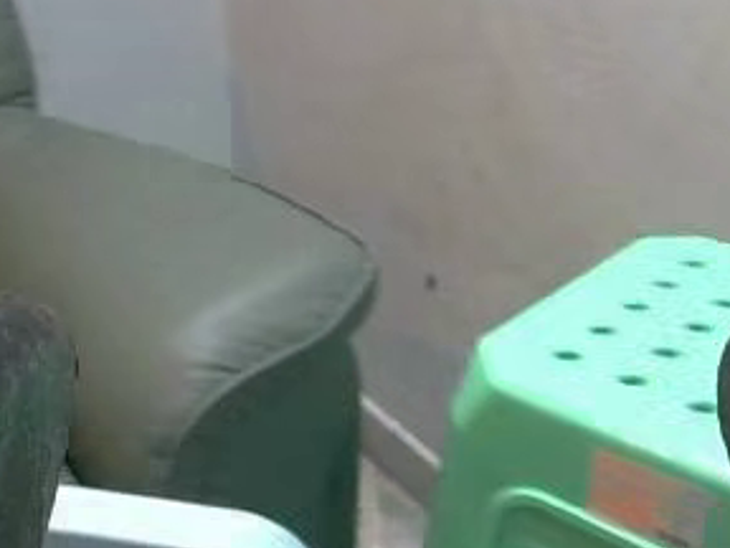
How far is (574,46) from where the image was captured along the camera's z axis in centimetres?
93.1

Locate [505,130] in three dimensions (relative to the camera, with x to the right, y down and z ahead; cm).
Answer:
(13.8, -14.3, 103.3)

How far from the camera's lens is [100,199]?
2.770 ft

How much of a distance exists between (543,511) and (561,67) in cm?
50.7

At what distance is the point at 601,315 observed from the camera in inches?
24.46

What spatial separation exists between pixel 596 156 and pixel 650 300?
32.4cm

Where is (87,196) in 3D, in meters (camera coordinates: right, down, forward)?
(-0.232, -0.065, 0.847)

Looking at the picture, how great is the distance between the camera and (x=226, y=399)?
0.673 metres

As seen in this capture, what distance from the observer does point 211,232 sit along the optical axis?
2.596 feet

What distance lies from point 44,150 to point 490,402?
548 mm

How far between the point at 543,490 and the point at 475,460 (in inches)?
1.78

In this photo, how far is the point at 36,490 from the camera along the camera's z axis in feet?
0.292

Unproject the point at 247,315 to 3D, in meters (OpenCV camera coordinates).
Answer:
(-0.082, 0.028, 0.707)

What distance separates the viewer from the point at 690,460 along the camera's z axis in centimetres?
49.9

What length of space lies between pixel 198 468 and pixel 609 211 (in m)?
0.461

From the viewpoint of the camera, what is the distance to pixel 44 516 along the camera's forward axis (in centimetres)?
9.2

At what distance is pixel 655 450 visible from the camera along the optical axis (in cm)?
51.0
